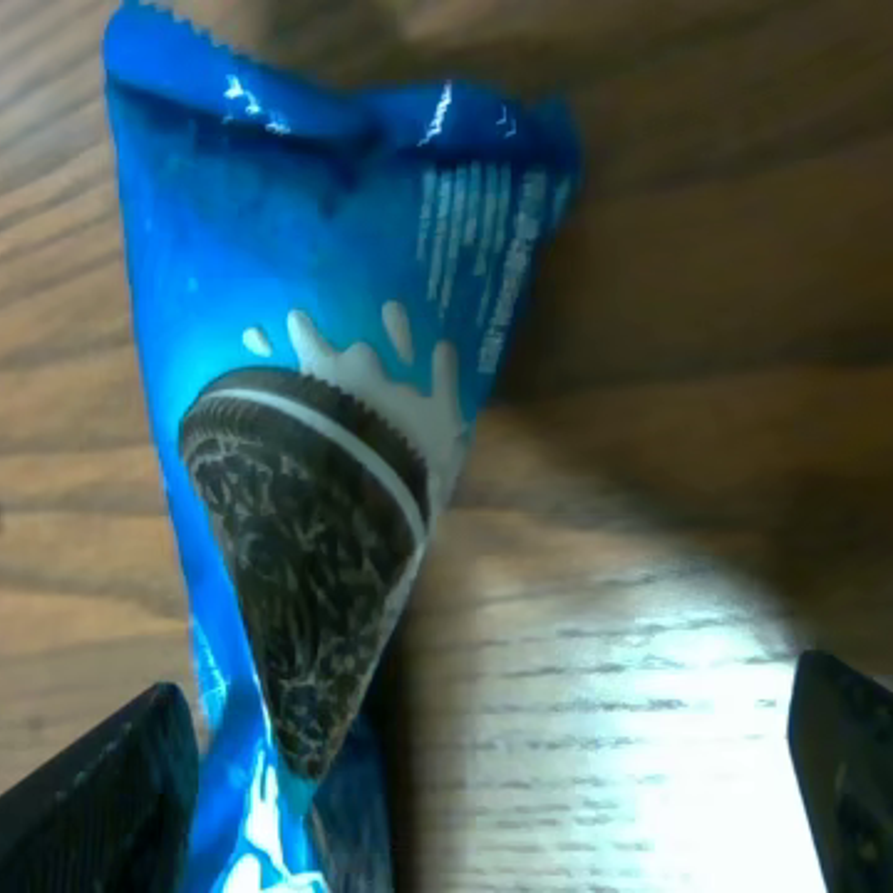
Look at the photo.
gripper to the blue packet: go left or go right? left
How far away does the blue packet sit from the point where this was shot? 9.3 cm
